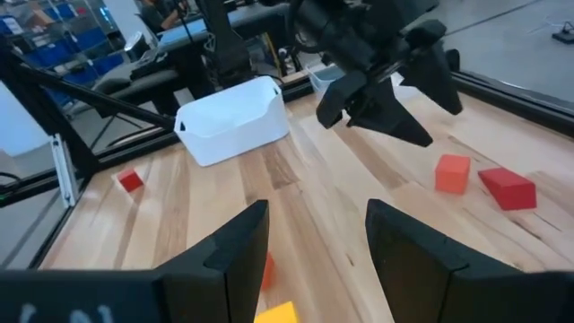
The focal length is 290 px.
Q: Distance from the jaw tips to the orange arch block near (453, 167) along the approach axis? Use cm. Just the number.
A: 20.4
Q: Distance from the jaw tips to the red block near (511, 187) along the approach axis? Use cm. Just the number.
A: 16.8
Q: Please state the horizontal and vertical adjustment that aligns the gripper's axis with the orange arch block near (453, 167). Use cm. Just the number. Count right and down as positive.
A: +17.0, +6.0
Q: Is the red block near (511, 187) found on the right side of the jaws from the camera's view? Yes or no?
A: yes
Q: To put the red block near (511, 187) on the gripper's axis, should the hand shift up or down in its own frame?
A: down
